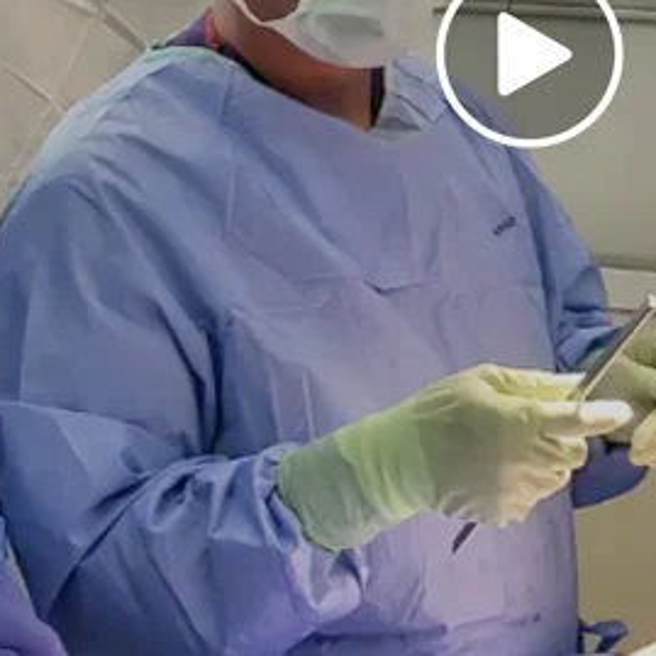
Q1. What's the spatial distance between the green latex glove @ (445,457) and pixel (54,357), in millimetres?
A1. Around 260 millimetres.

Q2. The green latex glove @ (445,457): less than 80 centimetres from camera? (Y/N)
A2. N

